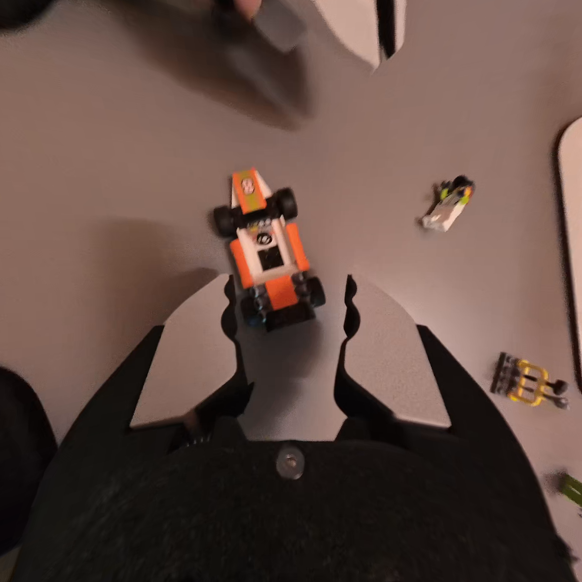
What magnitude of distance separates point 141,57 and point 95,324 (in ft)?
0.643

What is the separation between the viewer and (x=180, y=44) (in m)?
0.179

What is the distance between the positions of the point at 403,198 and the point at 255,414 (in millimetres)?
194

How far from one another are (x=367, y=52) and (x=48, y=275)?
23.6 centimetres

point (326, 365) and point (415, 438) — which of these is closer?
point (415, 438)

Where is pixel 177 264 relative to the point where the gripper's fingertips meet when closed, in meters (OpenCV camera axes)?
(-0.082, -0.011, 0.032)

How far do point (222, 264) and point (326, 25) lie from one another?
13.6cm

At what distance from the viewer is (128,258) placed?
17.5 cm

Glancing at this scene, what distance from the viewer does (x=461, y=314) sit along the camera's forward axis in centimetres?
18.4

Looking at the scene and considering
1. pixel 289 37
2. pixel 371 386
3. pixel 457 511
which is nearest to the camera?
pixel 457 511

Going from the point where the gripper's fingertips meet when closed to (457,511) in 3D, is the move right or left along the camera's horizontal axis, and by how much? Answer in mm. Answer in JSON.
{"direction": "right", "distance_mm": 29}

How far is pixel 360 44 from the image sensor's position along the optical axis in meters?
0.107

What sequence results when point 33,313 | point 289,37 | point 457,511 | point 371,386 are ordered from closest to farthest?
1. point 457,511
2. point 371,386
3. point 289,37
4. point 33,313

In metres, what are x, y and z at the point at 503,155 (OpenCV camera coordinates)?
(0.162, -0.104, 0.187)

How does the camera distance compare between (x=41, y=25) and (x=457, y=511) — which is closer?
(x=457, y=511)

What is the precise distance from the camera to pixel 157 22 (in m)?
0.179

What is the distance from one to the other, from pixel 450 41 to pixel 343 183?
138 mm

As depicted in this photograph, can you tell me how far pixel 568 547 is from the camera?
0.182m

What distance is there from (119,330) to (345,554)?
18.9cm

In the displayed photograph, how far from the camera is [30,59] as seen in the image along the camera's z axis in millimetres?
175

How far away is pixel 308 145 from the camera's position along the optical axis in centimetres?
18.2

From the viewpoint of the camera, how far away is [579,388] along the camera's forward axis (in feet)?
0.614

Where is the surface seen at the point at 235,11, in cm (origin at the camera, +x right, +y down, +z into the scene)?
(-4.1, -20.7, 18.1)

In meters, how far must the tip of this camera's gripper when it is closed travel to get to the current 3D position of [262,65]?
0.165

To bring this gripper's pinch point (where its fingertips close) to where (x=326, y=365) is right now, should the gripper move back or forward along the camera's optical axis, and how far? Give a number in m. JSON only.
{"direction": "forward", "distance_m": 0.036}

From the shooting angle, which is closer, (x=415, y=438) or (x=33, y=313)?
(x=415, y=438)

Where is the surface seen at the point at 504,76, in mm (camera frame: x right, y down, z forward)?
(164, -165, 188)
